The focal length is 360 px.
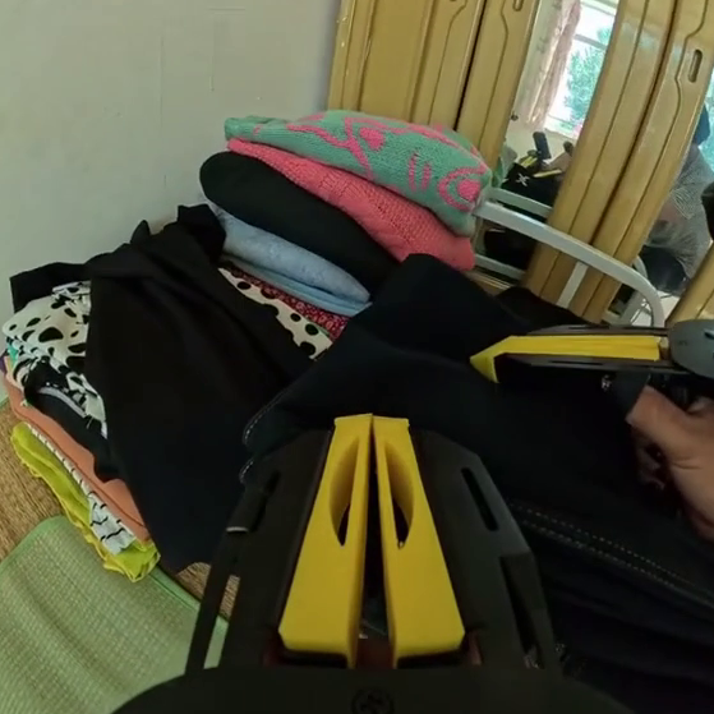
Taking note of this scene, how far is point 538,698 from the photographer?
3.4 centimetres

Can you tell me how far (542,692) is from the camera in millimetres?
35

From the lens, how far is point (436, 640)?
0.052 m

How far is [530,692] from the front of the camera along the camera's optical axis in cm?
3.5

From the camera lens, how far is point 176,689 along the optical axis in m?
0.038

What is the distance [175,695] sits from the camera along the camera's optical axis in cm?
3.7

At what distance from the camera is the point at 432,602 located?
5.9cm

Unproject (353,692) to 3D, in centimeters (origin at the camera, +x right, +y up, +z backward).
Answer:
(-0.1, -5.1, -3.9)

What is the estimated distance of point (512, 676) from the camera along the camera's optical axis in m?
0.038

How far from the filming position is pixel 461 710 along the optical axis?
0.035 metres
